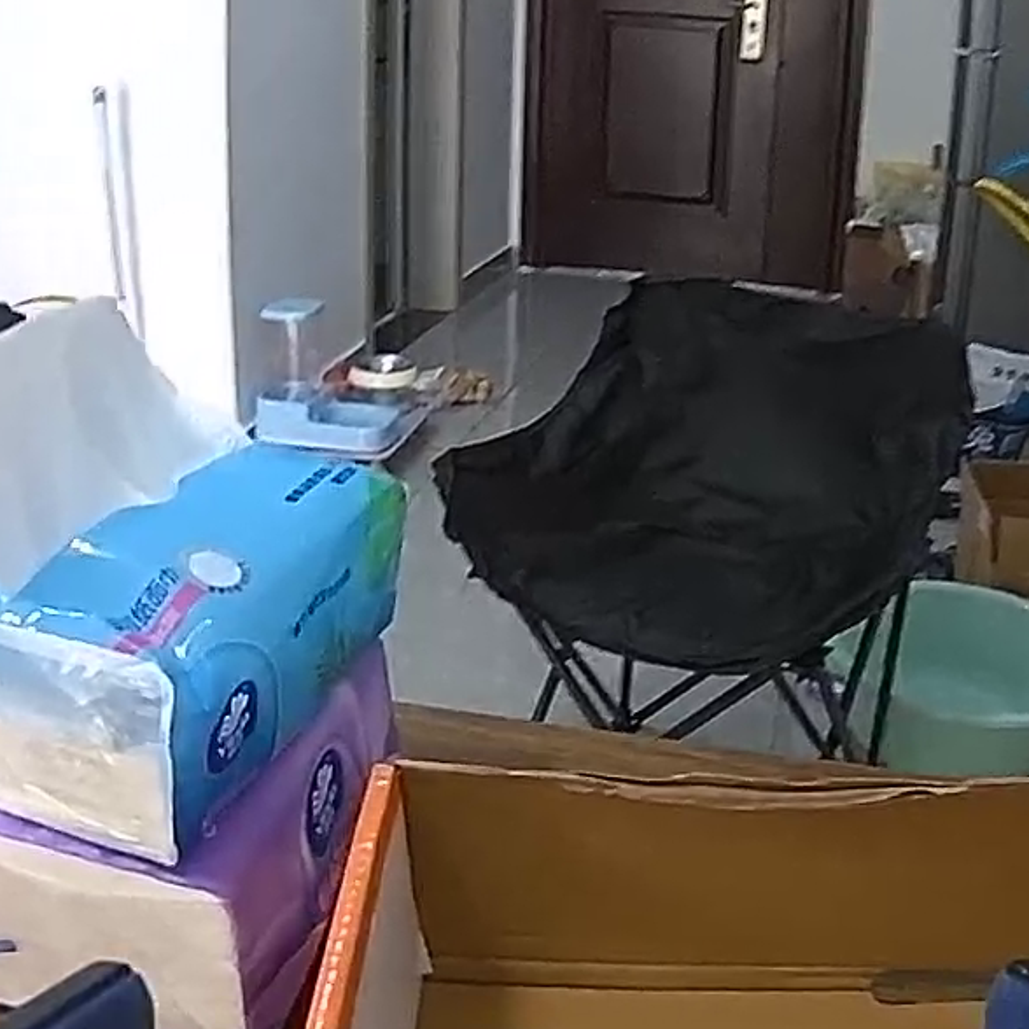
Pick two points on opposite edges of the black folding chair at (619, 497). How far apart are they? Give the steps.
Real size ≈ 56.2 cm
Edge pixels: (431, 469), (929, 544)
Size in pixels = √((929 - 431)² + (544 - 469)²) = 504 px
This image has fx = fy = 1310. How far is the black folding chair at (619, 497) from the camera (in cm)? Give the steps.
Depth = focal length × real size / size in pixels = 1310 × 56.2 / 504 = 146.1 cm
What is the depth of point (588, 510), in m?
1.542
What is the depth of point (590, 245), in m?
4.501
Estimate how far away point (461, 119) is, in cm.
373.2
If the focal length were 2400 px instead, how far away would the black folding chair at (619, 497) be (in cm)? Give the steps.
Depth = focal length × real size / size in pixels = 2400 × 56.2 / 504 = 267.6 cm
